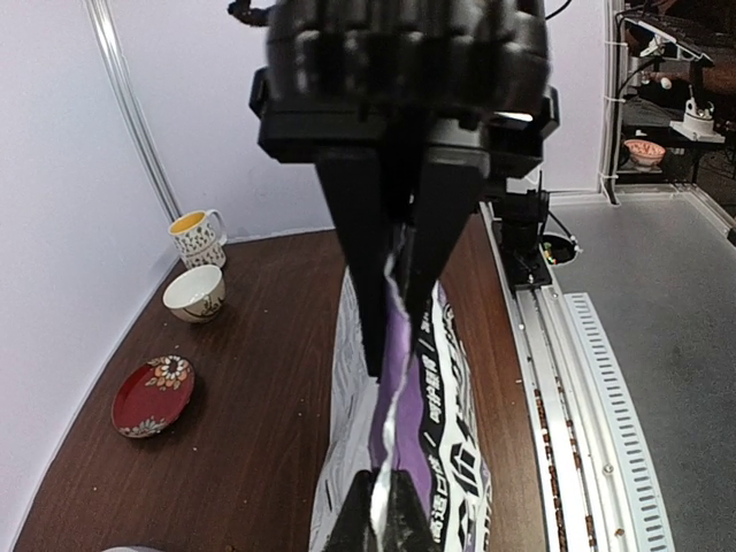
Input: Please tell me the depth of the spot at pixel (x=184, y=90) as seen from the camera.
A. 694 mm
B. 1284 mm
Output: A
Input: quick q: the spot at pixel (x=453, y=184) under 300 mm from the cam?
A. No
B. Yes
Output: B
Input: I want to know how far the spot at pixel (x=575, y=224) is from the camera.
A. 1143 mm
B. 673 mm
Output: B
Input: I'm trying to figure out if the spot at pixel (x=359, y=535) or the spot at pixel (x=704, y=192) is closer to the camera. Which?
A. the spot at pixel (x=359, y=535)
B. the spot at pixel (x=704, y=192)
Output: A
